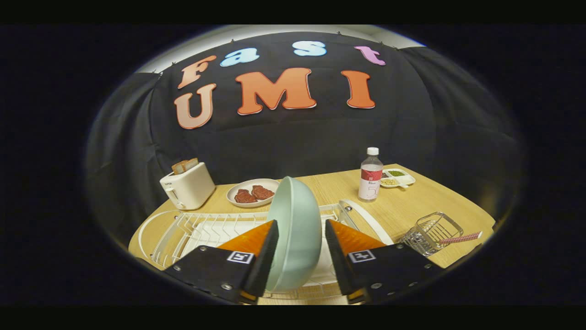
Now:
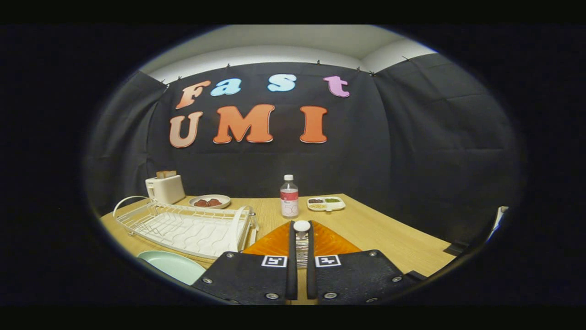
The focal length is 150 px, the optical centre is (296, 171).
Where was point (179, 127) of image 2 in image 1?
[188, 105]
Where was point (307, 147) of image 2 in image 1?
[356, 112]
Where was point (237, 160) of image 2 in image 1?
[275, 133]
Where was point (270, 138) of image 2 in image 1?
[313, 103]
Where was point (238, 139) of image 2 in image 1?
[271, 107]
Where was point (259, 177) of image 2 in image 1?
[306, 151]
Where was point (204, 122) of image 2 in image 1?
[221, 94]
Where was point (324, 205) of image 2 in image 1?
[394, 179]
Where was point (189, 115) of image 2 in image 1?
[198, 90]
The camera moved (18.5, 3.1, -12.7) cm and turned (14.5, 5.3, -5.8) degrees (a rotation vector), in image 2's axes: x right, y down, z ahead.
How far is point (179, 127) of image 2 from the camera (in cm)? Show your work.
In image 1: (188, 105)
Lens distortion: too large to triangulate
Depth by eye ≈ 72.9 cm
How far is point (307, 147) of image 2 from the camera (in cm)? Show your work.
In image 1: (356, 112)
Lens distortion: too large to triangulate
Depth by eye ≈ 82.6 cm
